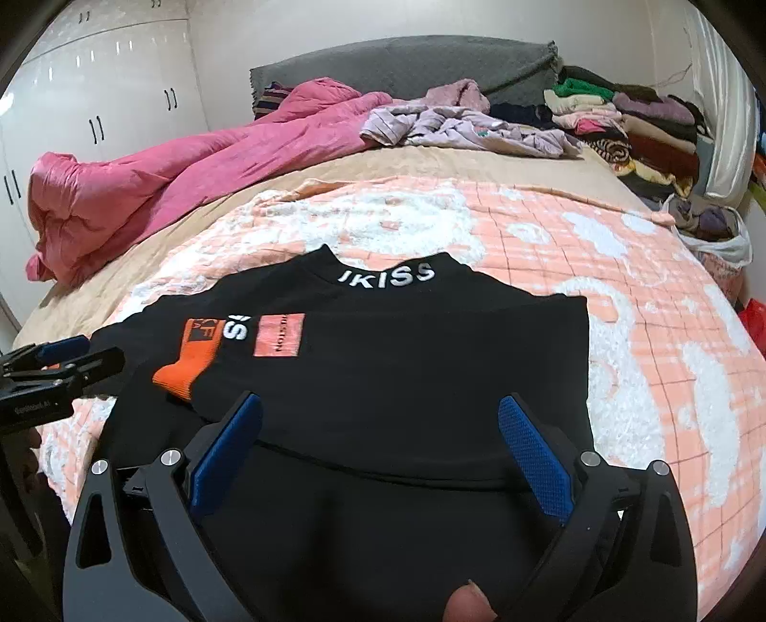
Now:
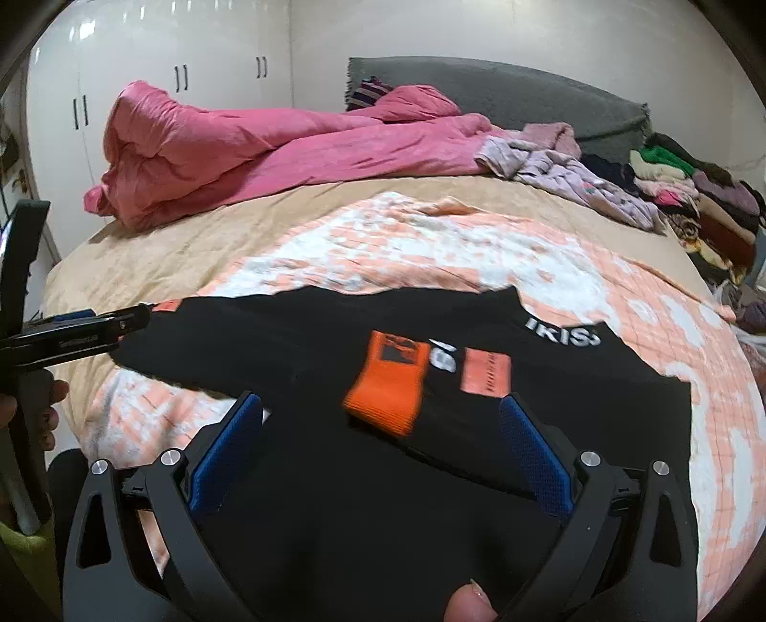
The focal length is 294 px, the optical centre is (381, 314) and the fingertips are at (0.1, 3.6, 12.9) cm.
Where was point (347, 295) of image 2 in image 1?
[191, 295]
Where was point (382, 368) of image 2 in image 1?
[187, 348]
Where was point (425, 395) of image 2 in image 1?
[214, 364]
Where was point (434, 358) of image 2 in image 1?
[227, 330]
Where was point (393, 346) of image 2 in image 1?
[199, 327]
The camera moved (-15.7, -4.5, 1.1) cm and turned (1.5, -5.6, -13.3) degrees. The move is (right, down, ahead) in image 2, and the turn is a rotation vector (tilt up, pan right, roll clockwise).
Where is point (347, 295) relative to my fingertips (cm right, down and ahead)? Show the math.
Same point in image 1: (191, 295)
Lens distortion: too large to triangulate
Depth ≈ 32.0 cm
Right of the camera = (x − centre x) × depth / focal length = (347 − 381) × 32.0 / 294 = -3.7 cm
Down from the camera = (y − centre y) × depth / focal length = (295 − 314) × 32.0 / 294 = -2.1 cm
From the fingertips = (right, down, depth) − fingertips = (-3.7, -2.1, 32.0) − (0.1, 3.6, 12.9) = (-3.8, -5.7, 19.1) cm
Is that point where the fingertips would close? no
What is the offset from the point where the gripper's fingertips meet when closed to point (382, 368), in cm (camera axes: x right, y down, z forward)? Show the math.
Same point in image 1: (187, 348)
Lens distortion: too large to triangulate
Depth ≈ 22.9 cm
Right of the camera = (x − centre x) × depth / focal length = (382 − 381) × 22.9 / 294 = 0.1 cm
Down from the camera = (y − centre y) × depth / focal length = (368 − 314) × 22.9 / 294 = 4.2 cm
From the fingertips = (right, down, depth) − fingertips = (0.1, 4.2, 22.9) − (0.1, 3.6, 12.9) = (0.0, 0.6, 10.0) cm
Is that point where the fingertips would close? no
